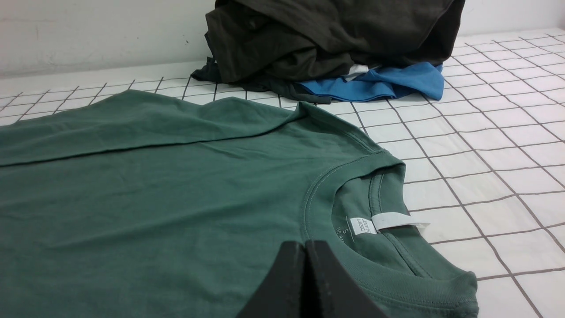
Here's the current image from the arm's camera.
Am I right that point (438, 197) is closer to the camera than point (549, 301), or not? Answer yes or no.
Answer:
no
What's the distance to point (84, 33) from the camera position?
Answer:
715mm
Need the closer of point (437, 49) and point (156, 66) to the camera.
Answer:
point (437, 49)
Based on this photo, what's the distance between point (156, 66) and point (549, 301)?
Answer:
682mm
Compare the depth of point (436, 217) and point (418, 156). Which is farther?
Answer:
point (418, 156)
